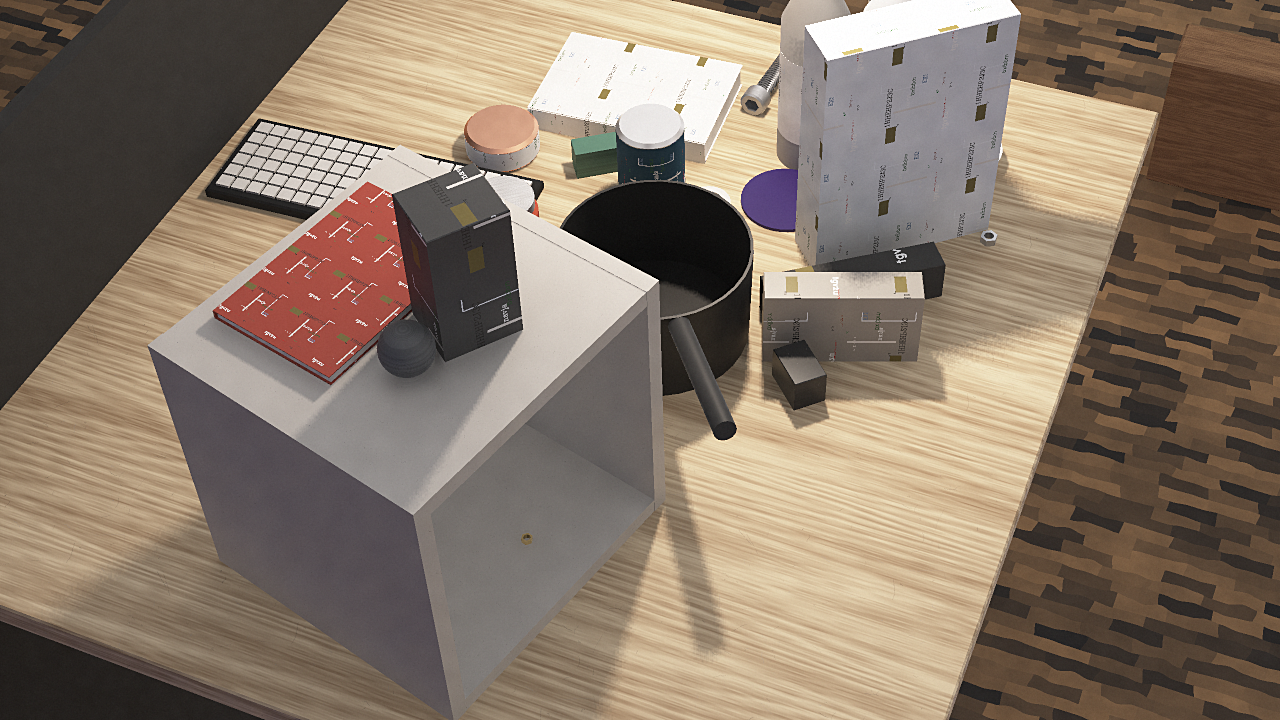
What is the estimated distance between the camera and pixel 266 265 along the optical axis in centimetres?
156.0

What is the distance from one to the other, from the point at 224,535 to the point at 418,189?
438 millimetres

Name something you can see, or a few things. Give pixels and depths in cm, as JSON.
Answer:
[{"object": "box", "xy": [459, 260], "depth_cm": 140.9}, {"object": "book", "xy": [328, 289], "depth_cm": 152.4}]

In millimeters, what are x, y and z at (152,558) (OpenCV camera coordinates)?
(-460, 187, 1725)

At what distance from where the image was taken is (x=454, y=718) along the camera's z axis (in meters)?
1.59

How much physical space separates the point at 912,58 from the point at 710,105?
14.77 inches

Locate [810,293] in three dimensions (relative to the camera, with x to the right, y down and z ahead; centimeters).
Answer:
(16.8, -6.6, 180.4)

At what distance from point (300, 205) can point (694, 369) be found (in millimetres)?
572

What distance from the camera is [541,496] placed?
174.0cm

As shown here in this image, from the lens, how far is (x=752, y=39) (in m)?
2.23

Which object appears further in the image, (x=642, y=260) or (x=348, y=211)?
(x=642, y=260)

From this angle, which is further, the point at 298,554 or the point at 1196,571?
the point at 1196,571

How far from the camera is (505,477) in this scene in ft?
5.76

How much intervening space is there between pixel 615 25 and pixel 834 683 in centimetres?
96.8

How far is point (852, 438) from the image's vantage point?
1.80 metres

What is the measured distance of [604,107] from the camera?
2.10 m

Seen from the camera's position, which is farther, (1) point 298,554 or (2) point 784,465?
(2) point 784,465

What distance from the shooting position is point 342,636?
163.8 centimetres
